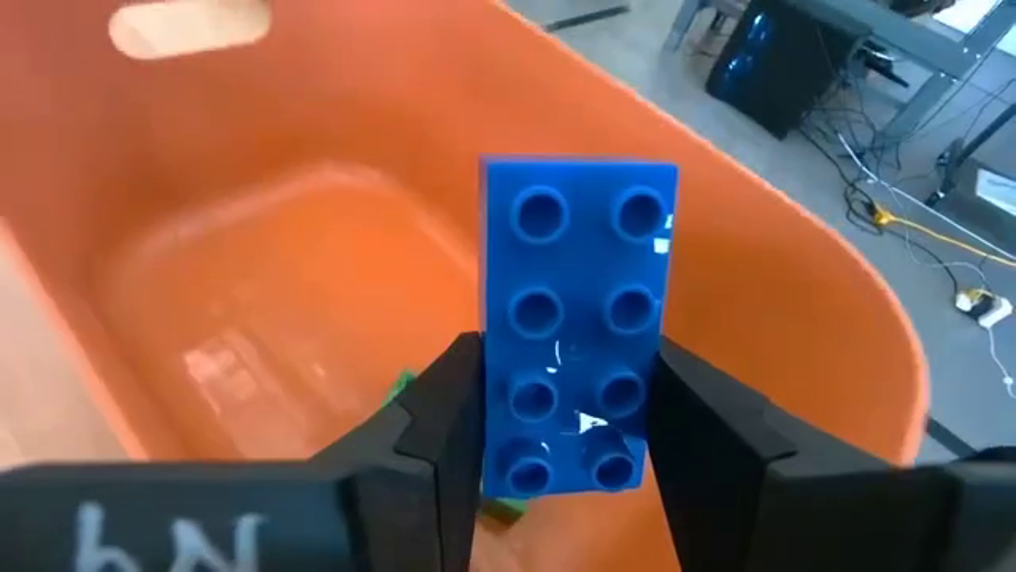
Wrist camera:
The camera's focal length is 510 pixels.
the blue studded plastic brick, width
0.032 m
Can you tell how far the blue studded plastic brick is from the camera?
Looks like 0.086 m.
